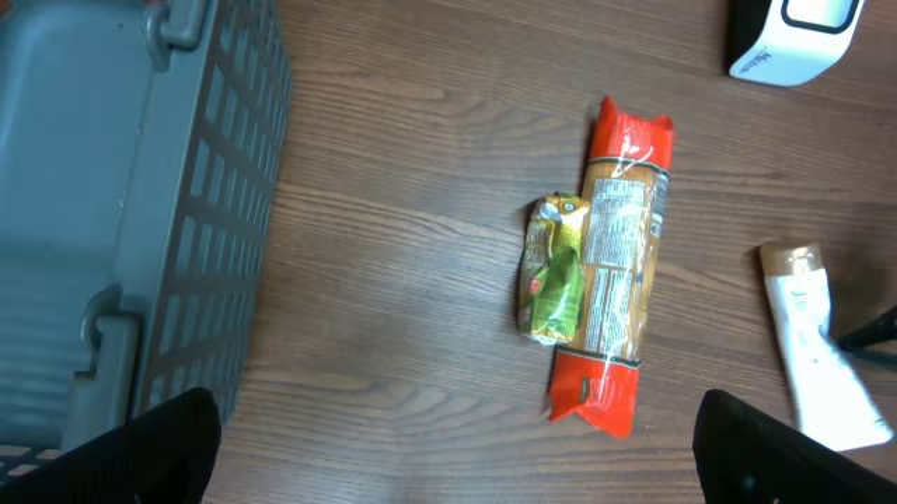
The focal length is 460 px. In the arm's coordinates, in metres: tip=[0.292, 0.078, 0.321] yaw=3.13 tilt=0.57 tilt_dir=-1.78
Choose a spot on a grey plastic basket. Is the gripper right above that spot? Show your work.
Grey plastic basket: pixel (91, 265)
Where the gripper would land: (404, 325)
Error right in the picture ~ -0.275 m
Error up in the picture ~ 0.049 m
Picture right, in the arm's axes = (cos(yaw), sin(yaw)) = (cos(3.13), sin(3.13)) = (-1.000, 0.012)
Picture up, in the arm's axes = (-sin(yaw), cos(yaw)) = (-0.012, -1.000)
Move = error right * picture right + error up * picture up = -0.275 * (-1.000, 0.012) + 0.049 * (-0.012, -1.000) = (0.274, -0.052) m
New position = tip + move = (0.292, 0.078) + (0.274, -0.052) = (0.566, 0.026) m
Distance to move = sqrt(0.274**2 + (-0.052)**2) = 0.279 m
Lined up (within 0.02 m)? 0.279 >= 0.02, so no
